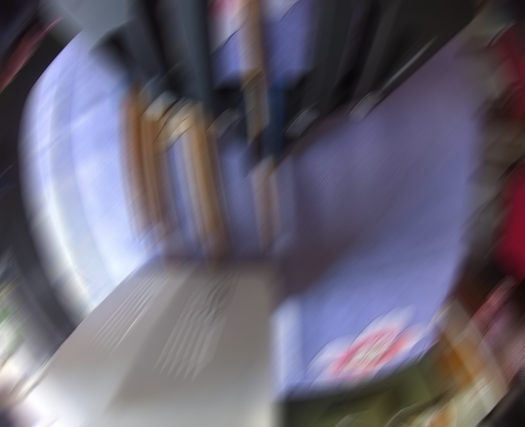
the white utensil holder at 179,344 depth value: 8.0 cm
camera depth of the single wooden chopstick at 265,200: 13.5 cm
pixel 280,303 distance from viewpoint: 16.5 cm
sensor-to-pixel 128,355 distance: 6.5 cm
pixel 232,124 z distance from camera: 7.7 cm
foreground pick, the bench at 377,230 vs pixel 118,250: the bench at 377,230
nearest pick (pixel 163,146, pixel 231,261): pixel 163,146
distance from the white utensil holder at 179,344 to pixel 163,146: 13.0 cm
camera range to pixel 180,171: 13.5 cm
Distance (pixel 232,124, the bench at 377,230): 13.0 cm
